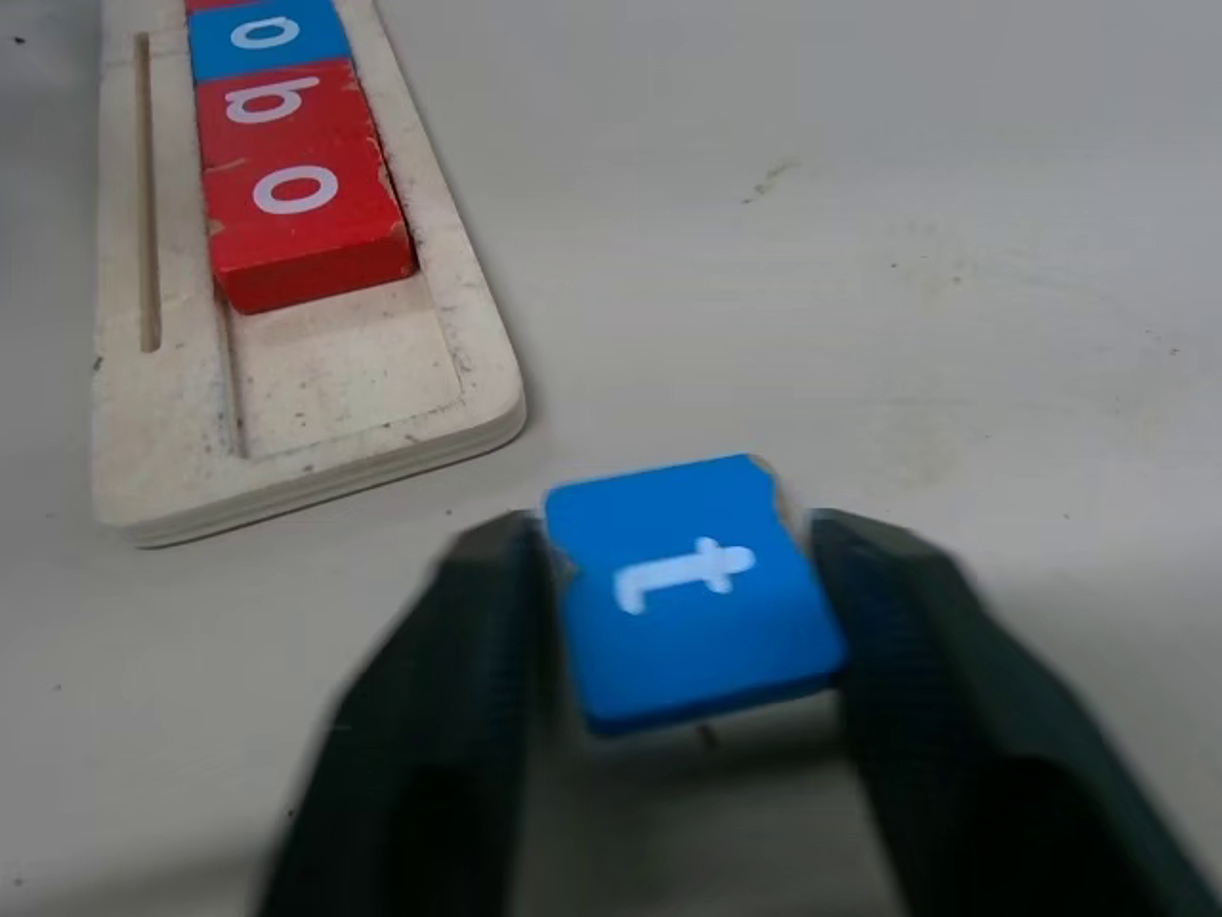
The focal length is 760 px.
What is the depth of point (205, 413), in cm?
10.9
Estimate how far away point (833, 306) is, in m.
0.121
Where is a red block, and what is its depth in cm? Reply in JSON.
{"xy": [291, 106], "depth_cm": 14.3}
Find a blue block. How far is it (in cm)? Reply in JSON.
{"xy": [694, 602], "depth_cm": 9.0}
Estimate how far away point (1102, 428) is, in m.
0.106
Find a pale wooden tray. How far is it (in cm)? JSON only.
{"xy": [235, 419], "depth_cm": 10.9}
